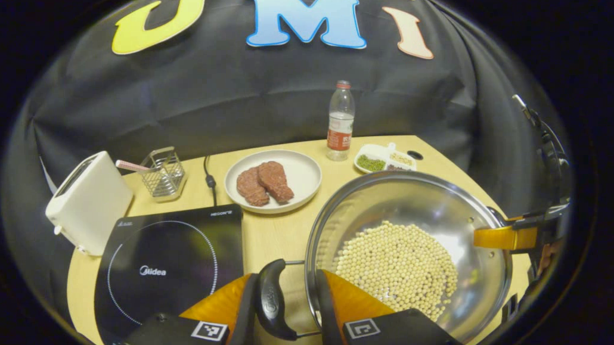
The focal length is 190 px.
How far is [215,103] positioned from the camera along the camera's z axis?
0.478m

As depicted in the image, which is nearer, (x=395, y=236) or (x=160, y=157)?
(x=395, y=236)

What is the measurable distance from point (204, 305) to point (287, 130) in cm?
58.1

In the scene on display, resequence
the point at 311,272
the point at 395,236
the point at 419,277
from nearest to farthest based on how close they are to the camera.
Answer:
the point at 311,272, the point at 419,277, the point at 395,236

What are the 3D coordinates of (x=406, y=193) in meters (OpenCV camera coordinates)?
(0.154, 0.033, 0.263)

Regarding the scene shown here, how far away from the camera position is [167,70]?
35.9cm

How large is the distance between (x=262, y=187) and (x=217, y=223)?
0.493 ft

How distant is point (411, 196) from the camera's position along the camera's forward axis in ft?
0.862

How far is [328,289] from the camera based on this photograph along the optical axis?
0.103m

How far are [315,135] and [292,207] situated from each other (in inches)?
14.18

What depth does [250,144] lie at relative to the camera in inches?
23.35

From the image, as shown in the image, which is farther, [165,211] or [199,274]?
[165,211]

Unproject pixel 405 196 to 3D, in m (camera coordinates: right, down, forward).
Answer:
(0.153, 0.037, 0.264)

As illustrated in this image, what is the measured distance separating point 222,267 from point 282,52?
1.981ft

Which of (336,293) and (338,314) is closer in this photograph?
(338,314)

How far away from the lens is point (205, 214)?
0.287 metres

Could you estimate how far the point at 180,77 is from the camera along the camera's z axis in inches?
15.46

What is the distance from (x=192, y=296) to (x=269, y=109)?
1.816 ft

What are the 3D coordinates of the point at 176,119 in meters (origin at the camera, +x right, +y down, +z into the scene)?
(-0.381, -0.195, 0.456)

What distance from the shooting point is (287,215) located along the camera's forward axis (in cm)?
36.6

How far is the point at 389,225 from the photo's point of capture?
0.261 meters

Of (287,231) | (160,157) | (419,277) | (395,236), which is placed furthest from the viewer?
(160,157)

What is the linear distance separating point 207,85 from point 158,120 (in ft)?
0.631
